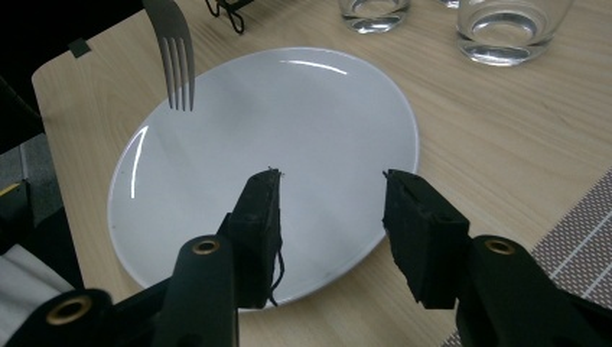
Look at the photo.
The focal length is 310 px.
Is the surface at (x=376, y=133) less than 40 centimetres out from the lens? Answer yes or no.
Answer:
Yes.
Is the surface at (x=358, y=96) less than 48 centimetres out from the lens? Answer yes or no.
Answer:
Yes.
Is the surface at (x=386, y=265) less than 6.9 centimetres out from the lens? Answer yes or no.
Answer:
No.
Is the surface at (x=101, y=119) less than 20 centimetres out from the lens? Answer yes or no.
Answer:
No.
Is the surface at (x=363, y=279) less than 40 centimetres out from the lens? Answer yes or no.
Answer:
Yes.
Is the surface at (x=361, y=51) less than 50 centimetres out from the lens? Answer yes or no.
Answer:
Yes.
